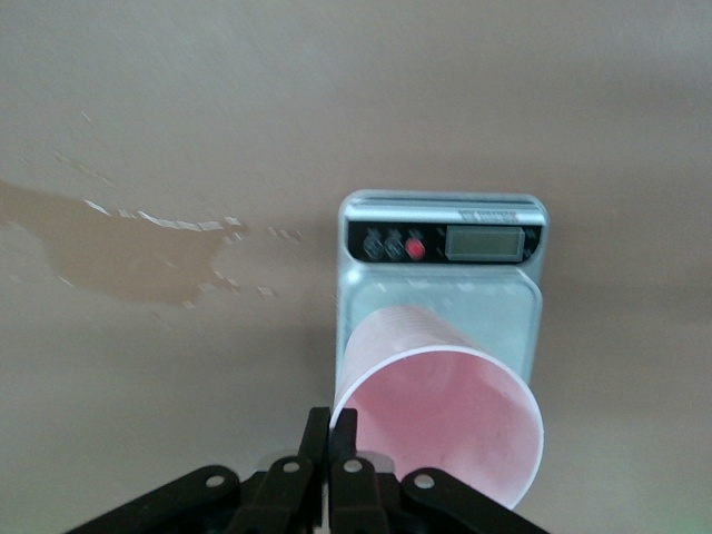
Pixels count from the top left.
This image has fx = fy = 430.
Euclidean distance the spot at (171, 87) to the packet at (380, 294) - Not found.
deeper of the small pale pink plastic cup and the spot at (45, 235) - The spot at (45, 235).
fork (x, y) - No fork visible.
